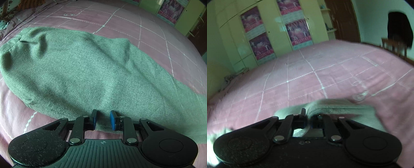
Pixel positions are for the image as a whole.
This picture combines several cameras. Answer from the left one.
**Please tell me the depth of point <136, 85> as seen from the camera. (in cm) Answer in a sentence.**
Point <136, 85> is at a depth of 18.0 cm.

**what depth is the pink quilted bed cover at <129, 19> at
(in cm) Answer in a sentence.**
The distance between the lens and the pink quilted bed cover at <129, 19> is 40.4 cm.

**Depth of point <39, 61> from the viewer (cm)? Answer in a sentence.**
Point <39, 61> lies at roughly 16.9 cm from the camera.

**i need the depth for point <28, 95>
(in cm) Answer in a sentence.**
The camera depth at point <28, 95> is 12.3 cm.

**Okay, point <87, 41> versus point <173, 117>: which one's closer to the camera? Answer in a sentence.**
Of point <173, 117> and point <87, 41>, the one nearer the lens is point <173, 117>.

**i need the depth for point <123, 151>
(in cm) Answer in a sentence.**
Seen from the camera, point <123, 151> lies at a depth of 5.2 cm.

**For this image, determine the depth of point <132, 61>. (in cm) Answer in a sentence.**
The z-distance from the camera to point <132, 61> is 22.7 cm.

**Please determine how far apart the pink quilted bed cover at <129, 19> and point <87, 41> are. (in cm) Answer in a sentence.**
Measured point to point, the pink quilted bed cover at <129, 19> and point <87, 41> are 36.7 cm apart.

